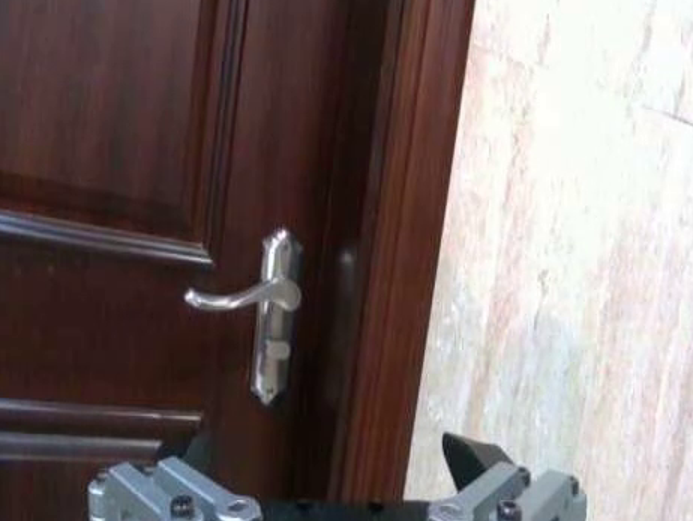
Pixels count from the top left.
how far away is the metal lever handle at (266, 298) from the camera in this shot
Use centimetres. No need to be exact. In camera coordinates, the metal lever handle at (266, 298) has a depth of 48 cm.
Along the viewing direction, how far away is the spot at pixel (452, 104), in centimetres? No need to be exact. The depth of the spot at pixel (452, 104) is 46 cm.
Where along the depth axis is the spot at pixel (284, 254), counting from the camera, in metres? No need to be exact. From the lens, the spot at pixel (284, 254) is about 0.52 m away.
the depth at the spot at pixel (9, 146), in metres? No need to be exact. From the viewpoint of this photo, the spot at pixel (9, 146) is 0.42 m away.
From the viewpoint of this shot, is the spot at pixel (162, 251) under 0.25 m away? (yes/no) no
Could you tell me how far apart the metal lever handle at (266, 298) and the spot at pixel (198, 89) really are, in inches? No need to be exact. The 3D distance between the metal lever handle at (266, 298) and the spot at pixel (198, 89) comes to 7 in.
